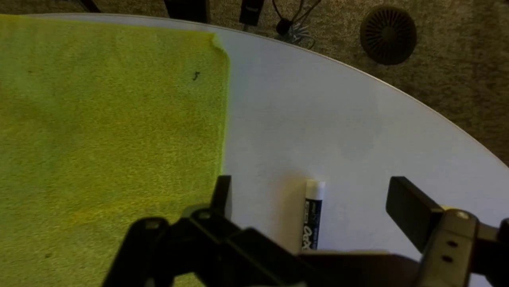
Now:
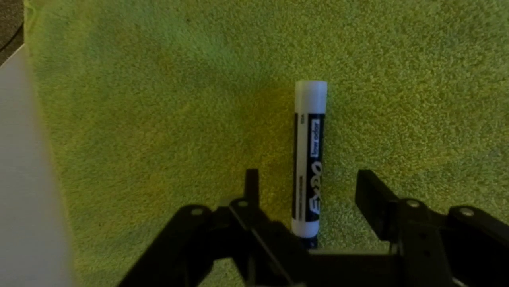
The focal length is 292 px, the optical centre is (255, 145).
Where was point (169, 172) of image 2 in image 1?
out of view
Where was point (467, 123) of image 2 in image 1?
[188, 180]
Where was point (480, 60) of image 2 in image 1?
[200, 148]
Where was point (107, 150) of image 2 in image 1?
out of view
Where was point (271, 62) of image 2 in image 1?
[81, 115]
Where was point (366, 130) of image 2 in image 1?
[132, 172]
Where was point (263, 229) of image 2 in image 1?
on the gripper
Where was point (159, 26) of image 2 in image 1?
[4, 67]
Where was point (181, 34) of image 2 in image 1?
[20, 78]
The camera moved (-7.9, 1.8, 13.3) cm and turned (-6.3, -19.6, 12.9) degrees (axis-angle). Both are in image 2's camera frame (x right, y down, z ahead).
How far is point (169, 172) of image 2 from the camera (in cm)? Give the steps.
Same point in image 1: out of view, so can't triangulate
Depth by eye ≈ 20.8 cm
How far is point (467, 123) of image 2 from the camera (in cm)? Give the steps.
Same point in image 1: (188, 180)
Lens distortion: small
Without the rotation = (188, 180) rotated by (6.3, 19.6, -12.9) degrees = (294, 150)
Parallax in x = 294 − 467 = -173 px
Pixels from centre = 294 − 255 = 39 px
Depth = (focal length × move right − pixels from centre × move ahead) ÷ parallax = (292 × (-7.9) − 39 × 13.3) ÷ (-173) = (-2306.8 − 518.7) ÷ (-173) = -2825.5 ÷ (-173) = 16.3 cm
